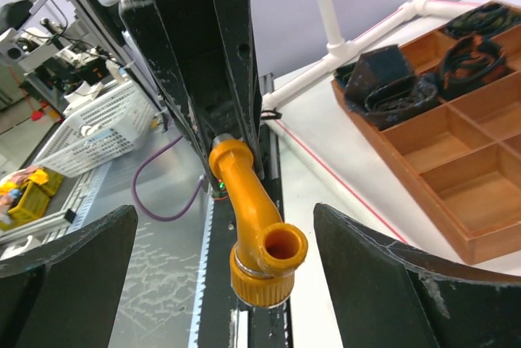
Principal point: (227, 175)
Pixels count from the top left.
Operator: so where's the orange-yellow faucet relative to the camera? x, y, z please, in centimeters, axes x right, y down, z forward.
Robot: (1.8, 3.0, 12.9)
